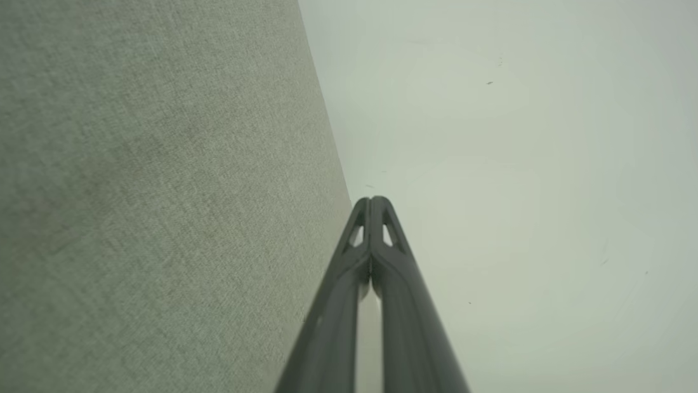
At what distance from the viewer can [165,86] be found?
0.525 feet

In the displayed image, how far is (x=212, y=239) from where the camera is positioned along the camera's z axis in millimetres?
181

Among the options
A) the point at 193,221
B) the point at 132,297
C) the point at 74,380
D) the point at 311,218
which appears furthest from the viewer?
the point at 311,218

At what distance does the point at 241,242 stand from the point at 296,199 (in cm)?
9.1

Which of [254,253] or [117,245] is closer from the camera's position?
[117,245]

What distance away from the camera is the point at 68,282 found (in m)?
0.11

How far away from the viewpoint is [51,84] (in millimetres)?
112

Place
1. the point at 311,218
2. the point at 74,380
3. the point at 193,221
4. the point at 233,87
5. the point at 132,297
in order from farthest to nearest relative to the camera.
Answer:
the point at 311,218
the point at 233,87
the point at 193,221
the point at 132,297
the point at 74,380

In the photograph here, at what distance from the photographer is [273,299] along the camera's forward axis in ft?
0.77

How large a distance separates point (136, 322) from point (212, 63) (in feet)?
0.50

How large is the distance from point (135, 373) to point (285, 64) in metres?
0.27

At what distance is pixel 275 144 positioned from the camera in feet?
0.86

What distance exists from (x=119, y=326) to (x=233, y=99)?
14.8 cm

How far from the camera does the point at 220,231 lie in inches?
7.39

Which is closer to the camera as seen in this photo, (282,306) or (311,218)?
(282,306)

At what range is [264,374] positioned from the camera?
216mm

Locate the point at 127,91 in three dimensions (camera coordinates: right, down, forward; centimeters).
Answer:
(-10.0, -4.8, 14.0)

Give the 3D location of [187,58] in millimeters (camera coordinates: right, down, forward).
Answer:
(-91, -78, 176)

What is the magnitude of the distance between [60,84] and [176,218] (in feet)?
0.24

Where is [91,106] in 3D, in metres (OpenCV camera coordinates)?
(-0.104, -0.036, 0.125)

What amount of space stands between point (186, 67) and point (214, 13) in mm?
58

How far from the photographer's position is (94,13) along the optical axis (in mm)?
129

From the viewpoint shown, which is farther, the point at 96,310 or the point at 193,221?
the point at 193,221
